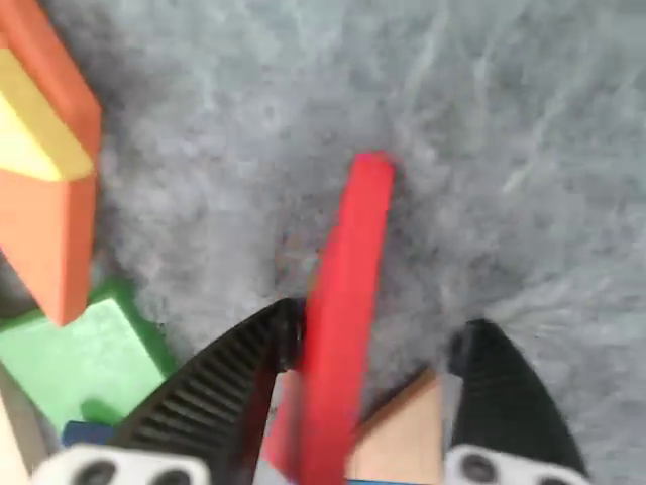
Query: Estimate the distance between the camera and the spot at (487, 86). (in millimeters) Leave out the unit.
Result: 91
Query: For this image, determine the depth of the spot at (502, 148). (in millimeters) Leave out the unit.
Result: 96
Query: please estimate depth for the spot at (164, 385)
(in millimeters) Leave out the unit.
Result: 89
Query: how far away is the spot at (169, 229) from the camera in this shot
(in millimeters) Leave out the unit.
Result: 108
